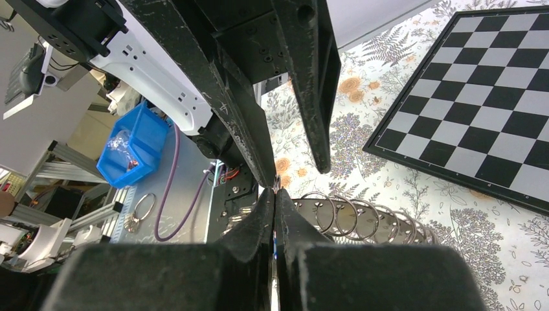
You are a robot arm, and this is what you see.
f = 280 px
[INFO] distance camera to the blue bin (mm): 783
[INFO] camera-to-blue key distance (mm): Can't see any blue key
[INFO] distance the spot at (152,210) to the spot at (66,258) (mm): 372
